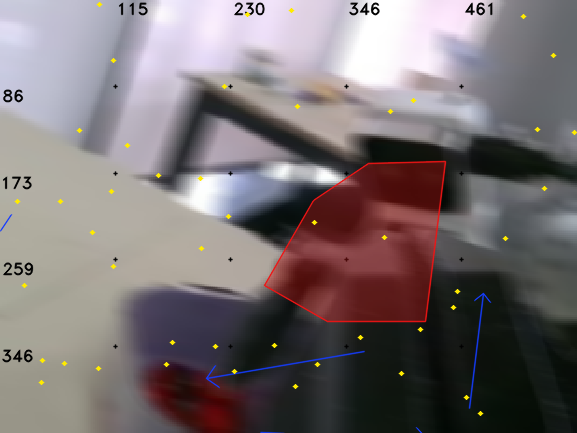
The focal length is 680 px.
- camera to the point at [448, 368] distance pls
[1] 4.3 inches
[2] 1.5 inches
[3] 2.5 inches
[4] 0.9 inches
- [3] 2.5 inches
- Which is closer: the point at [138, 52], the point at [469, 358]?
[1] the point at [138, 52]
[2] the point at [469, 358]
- [2] the point at [469, 358]
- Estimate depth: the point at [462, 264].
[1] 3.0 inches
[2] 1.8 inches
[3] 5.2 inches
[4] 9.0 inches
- [1] 3.0 inches
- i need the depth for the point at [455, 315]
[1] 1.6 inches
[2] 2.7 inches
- [2] 2.7 inches
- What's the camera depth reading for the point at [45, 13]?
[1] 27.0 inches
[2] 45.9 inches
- [2] 45.9 inches
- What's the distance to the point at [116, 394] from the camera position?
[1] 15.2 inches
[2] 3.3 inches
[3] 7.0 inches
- [1] 15.2 inches
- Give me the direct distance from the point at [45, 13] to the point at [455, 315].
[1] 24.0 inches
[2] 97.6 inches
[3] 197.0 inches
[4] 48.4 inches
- [4] 48.4 inches
